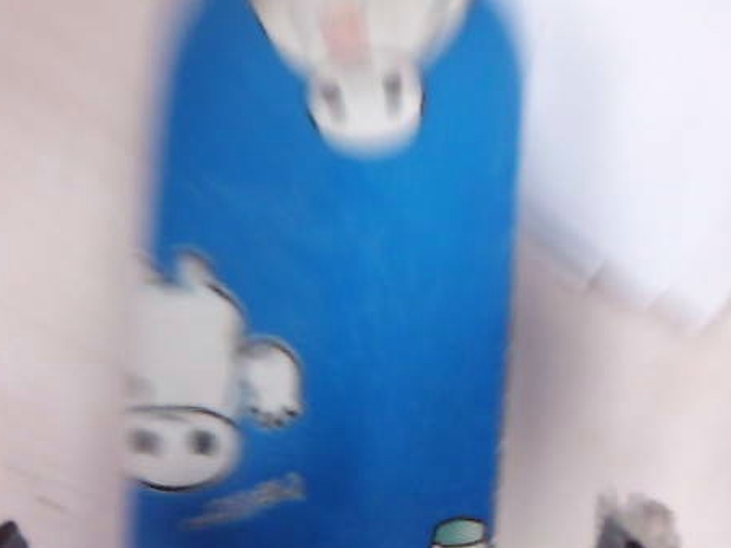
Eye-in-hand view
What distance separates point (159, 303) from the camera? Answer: 12.0 centimeters
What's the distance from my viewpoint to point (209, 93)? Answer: 11.5 centimeters
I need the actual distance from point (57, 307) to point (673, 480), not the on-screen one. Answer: 12.9 centimeters
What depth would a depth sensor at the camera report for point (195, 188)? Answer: 11.6 centimeters
